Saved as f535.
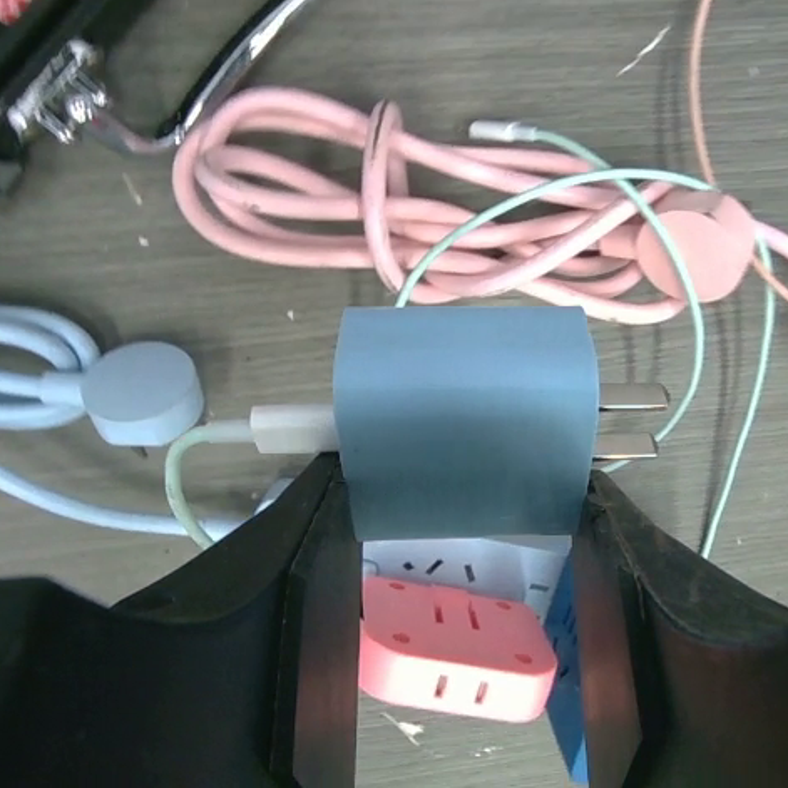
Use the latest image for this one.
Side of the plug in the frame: left.
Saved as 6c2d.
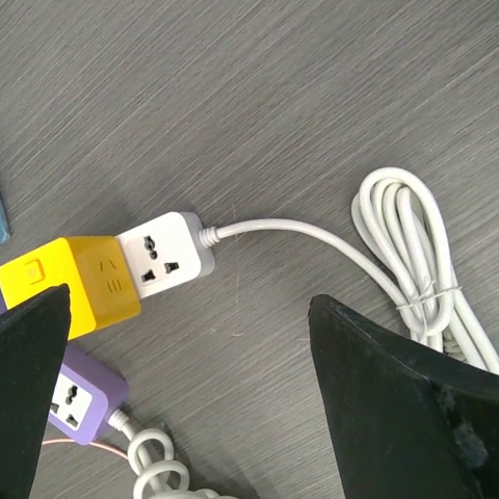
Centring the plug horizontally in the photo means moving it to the right.
